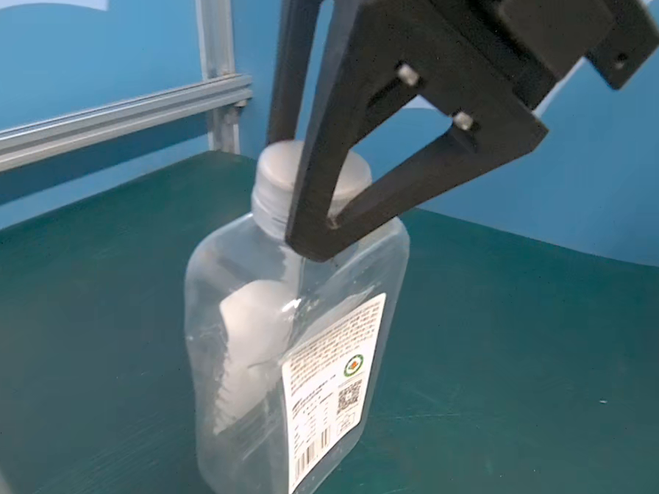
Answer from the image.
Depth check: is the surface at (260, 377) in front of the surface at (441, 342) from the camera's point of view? yes
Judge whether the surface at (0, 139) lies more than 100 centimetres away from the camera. no
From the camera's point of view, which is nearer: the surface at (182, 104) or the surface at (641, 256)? surface at (641, 256)
